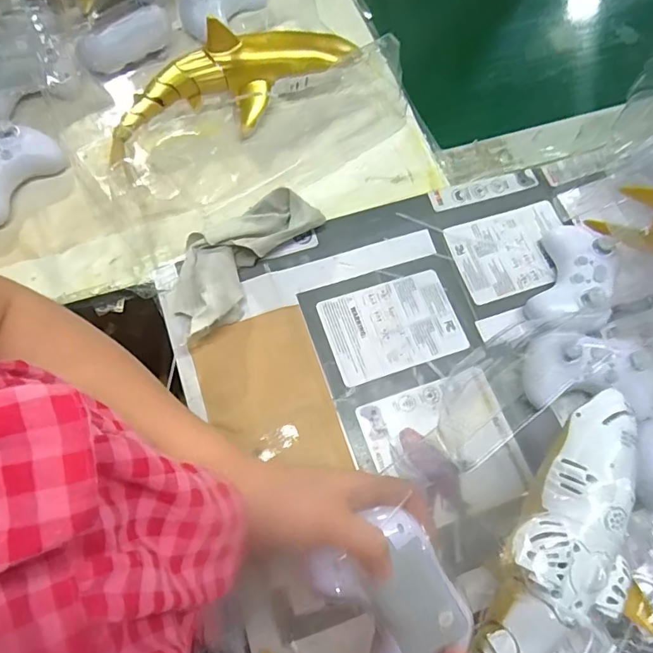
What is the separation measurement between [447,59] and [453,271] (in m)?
0.626

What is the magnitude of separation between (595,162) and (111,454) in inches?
23.07

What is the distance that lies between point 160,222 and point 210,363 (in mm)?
164

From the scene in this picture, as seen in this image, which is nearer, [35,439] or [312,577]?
[35,439]

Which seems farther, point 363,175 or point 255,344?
point 363,175

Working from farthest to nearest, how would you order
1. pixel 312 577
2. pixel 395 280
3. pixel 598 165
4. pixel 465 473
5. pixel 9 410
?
pixel 598 165 > pixel 395 280 > pixel 465 473 > pixel 312 577 > pixel 9 410

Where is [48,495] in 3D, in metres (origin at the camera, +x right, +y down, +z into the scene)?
(-0.073, 0.044, 0.126)

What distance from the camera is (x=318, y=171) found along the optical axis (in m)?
0.541

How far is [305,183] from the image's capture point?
53.7 cm

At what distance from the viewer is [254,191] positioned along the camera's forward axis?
504 mm

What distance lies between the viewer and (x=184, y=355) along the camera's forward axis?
0.461 m

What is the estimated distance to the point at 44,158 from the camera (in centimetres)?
50.7

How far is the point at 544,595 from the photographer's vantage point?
0.319 m

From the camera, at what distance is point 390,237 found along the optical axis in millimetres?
521

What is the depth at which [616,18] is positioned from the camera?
2.952 feet

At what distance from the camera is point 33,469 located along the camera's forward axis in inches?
4.99

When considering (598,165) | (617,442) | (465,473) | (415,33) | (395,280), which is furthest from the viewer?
(415,33)

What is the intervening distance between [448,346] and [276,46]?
36.4cm

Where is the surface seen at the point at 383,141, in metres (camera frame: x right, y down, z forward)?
(0.063, -0.206, 0.558)

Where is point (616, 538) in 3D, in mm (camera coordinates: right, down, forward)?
(184, 135, 321)

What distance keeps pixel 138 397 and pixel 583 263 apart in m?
0.419

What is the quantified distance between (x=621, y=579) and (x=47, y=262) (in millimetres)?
547

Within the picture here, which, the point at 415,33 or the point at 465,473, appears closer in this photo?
the point at 465,473
